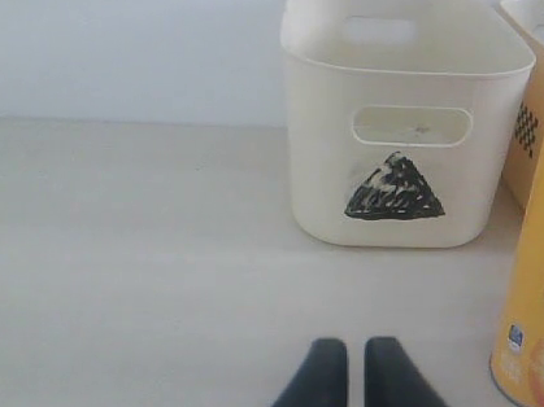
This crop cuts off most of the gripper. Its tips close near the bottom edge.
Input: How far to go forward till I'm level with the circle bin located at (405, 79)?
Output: Along the gripper's pointing direction, the circle bin located at (405, 79) lies ahead of the fingertips by 29 centimeters.
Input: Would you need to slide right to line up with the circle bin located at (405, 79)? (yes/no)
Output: Yes
